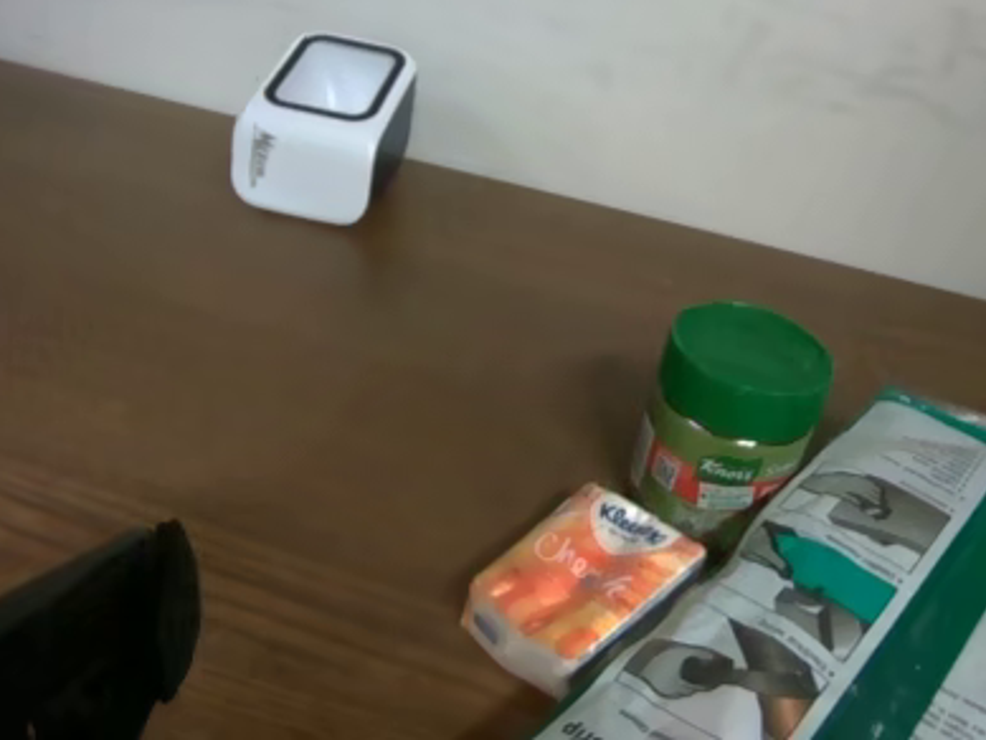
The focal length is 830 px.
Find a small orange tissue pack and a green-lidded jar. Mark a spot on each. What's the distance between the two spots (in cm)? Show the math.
Small orange tissue pack: pixel (604, 561), depth ≈ 29.1 cm
Green-lidded jar: pixel (746, 371), depth ≈ 30.7 cm
Offset in the image plane ≈ 8.5 cm
Depth offset = 30.7 - 29.1 = 1.6 cm
Distance = √(offset in the image plane² + depth offset²) = √(8.5² + 1.6²) = 8.6 cm
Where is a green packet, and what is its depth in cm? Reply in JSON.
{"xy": [830, 639], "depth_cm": 25.0}
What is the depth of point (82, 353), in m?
0.376
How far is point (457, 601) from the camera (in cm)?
29.7
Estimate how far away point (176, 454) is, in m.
0.333
